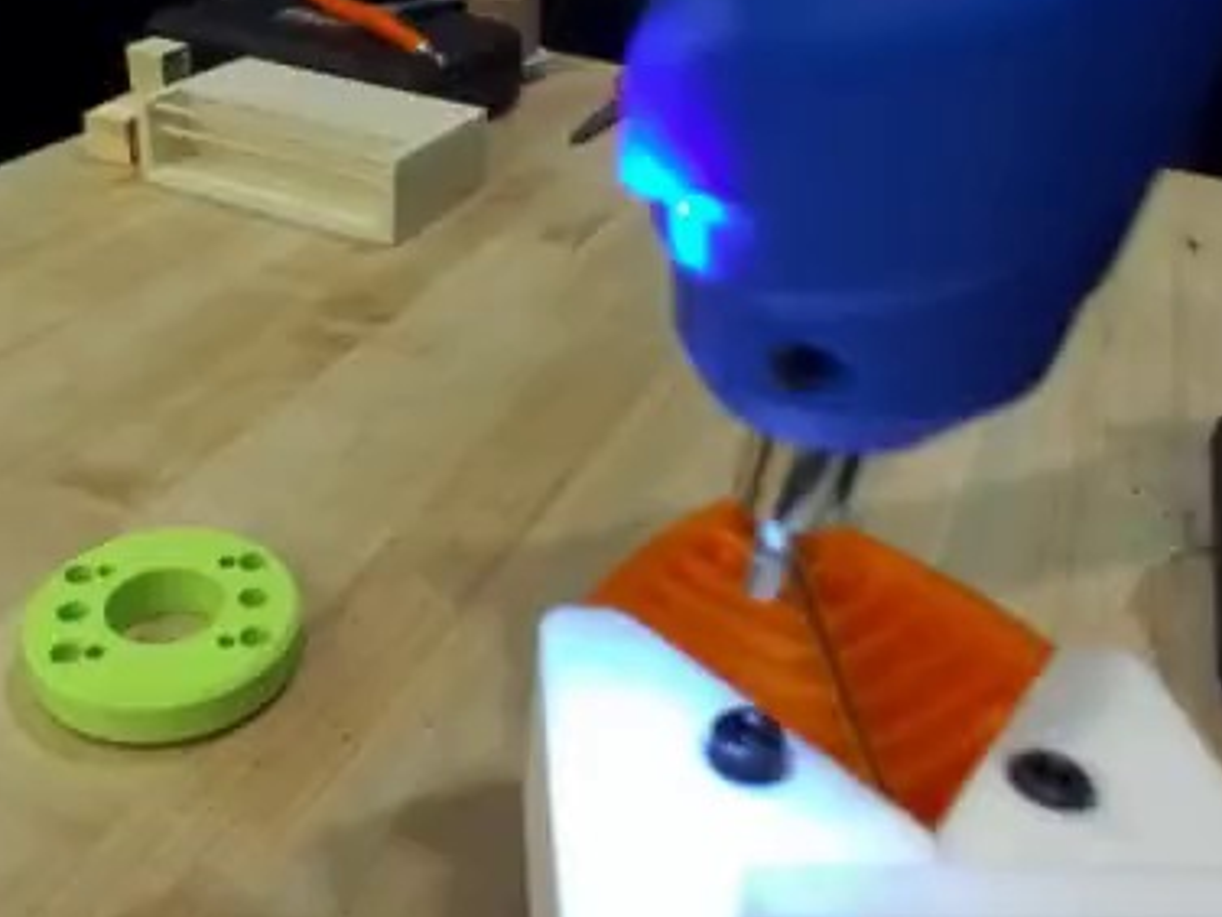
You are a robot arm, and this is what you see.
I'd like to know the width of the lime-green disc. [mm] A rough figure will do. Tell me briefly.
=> To grasp the lime-green disc, the gripper must open about 87 mm.
